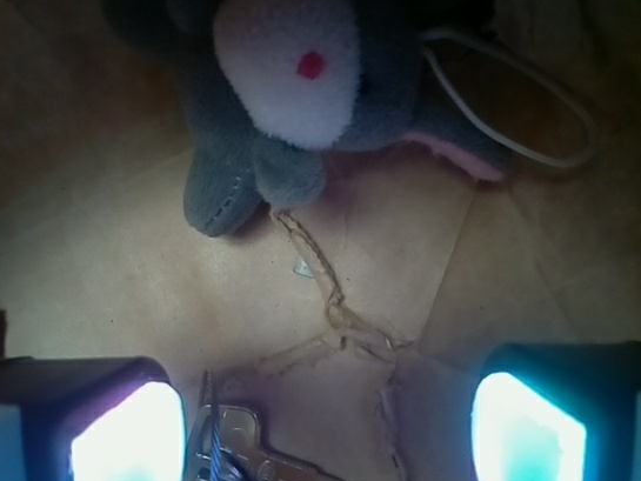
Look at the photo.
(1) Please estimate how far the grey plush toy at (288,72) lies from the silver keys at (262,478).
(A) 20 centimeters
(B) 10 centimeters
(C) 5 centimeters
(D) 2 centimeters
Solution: B
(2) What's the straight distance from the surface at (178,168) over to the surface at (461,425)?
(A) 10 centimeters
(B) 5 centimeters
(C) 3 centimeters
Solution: A
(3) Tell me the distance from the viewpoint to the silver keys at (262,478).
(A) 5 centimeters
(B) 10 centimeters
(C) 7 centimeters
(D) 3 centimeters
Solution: B
